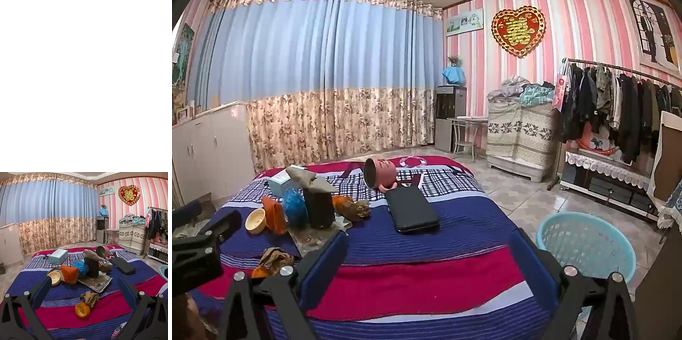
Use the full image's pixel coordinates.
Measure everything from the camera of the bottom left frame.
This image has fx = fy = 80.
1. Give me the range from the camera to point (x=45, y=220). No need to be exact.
1.9 metres.
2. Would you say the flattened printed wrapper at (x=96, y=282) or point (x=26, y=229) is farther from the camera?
Point (x=26, y=229).
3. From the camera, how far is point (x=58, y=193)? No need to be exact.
1.8 metres.
